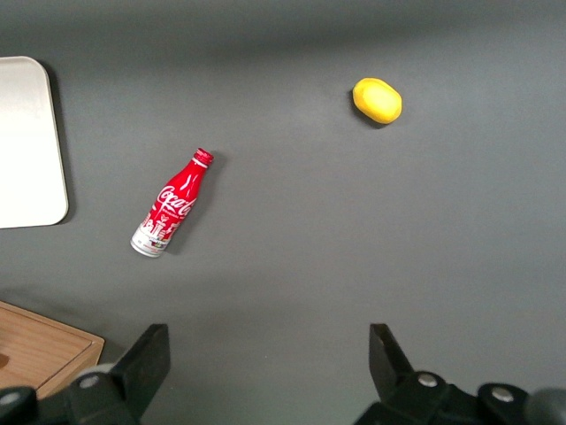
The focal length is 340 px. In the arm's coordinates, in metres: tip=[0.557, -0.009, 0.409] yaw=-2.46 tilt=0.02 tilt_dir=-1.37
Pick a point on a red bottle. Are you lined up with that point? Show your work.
Red bottle: at (175, 201)
Spot straight below the gripper: (280, 216)
Error right in the image ≈ -0.163 m
Error up in the image ≈ 0.032 m
Image right, in the arm's axes = (cos(yaw), sin(yaw)) = (cos(-2.46), sin(-2.46)) = (-0.777, -0.630)
Image up, in the arm's axes = (-sin(yaw), cos(yaw)) = (0.630, -0.777)
Move = error right · image right + error up · image up = -0.163 · (-0.777, -0.630) + 0.032 · (0.630, -0.777) = (0.147, 0.078) m
Target = tip + move = (0.557, -0.009) + (0.147, 0.078) = (0.704, 0.069) m
Length of the move = √(0.147² + 0.078²) = 0.166 m
Lined up (within 0.02 m)? 0.166 ≥ 0.02, so no
